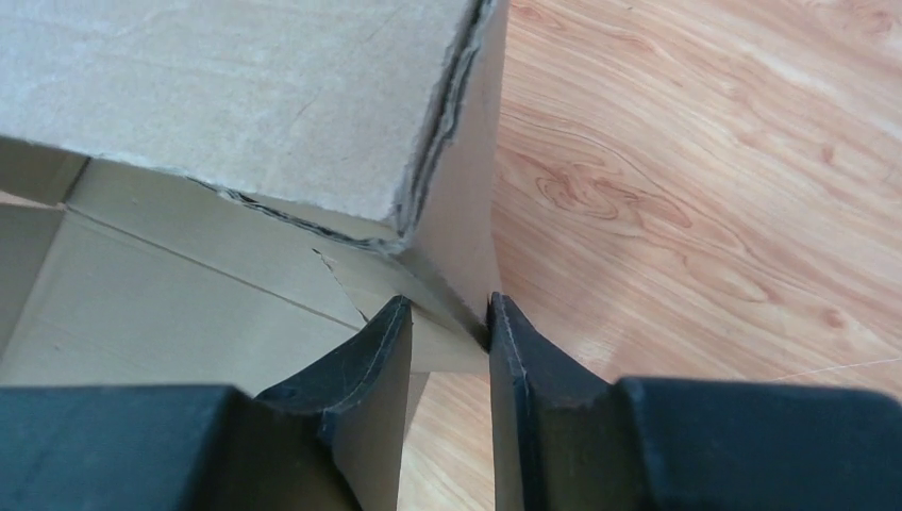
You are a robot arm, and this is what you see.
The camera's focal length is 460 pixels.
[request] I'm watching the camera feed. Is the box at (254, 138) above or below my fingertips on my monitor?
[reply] above
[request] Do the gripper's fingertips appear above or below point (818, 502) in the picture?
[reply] above
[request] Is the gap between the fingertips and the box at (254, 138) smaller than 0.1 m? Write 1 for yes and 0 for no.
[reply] 1
